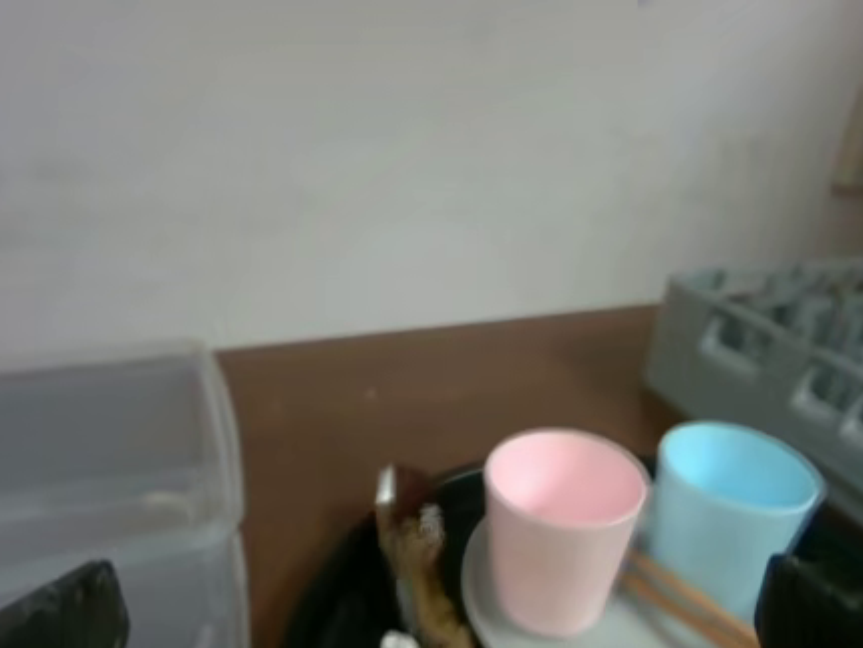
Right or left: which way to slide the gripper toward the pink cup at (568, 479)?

Right.

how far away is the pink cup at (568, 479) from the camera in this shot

0.347 m.

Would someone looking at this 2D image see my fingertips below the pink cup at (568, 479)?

Yes.

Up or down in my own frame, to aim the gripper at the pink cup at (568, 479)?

Down.

